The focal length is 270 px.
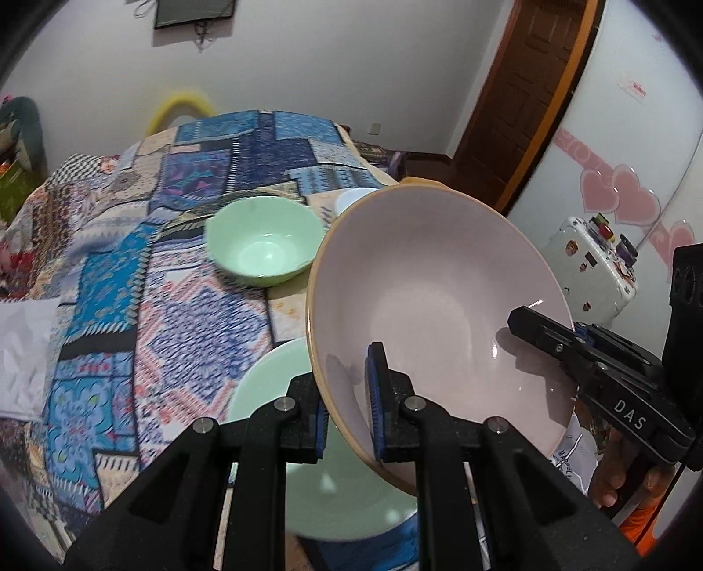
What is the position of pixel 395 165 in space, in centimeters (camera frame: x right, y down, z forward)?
(25.4, -69.7, 147.3)

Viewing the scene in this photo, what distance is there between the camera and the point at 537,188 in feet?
3.44

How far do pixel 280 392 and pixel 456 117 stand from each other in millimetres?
2462

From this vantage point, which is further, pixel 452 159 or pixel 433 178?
pixel 452 159

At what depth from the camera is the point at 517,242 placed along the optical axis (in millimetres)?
150

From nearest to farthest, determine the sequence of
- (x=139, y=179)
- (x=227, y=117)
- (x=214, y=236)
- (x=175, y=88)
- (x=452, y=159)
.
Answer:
(x=214, y=236), (x=139, y=179), (x=227, y=117), (x=175, y=88), (x=452, y=159)

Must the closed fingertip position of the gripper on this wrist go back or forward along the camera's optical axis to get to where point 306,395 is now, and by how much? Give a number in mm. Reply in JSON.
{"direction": "back", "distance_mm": 47}

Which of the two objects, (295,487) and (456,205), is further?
(295,487)

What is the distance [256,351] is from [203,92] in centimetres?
146.1

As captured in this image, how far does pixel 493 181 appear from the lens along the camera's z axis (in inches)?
71.93

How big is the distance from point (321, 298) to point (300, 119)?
2.643 ft

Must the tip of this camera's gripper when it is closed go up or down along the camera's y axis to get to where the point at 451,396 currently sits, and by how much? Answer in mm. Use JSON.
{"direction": "down", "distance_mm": 30}

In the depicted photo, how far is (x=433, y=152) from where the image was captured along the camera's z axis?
7.029 ft

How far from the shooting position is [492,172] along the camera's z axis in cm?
180.7

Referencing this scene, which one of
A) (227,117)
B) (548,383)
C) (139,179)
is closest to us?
(548,383)

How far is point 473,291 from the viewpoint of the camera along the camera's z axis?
0.16 m

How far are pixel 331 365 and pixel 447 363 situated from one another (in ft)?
0.28

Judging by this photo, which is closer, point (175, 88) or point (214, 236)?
point (214, 236)

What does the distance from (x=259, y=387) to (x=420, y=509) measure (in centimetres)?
20.3

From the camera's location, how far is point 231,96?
1.09 metres

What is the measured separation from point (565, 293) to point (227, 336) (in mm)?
967

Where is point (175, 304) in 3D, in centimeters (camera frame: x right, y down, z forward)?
(-21.4, 2.4, 27.6)

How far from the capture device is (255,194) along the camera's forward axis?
19.27 inches

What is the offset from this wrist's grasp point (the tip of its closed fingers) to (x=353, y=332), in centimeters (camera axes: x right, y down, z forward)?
(0.1, -1.1, -0.2)

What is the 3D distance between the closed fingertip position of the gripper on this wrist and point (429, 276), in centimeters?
6.9

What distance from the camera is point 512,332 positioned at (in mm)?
141

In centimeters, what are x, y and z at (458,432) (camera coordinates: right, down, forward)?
(3.2, 4.4, 6.7)
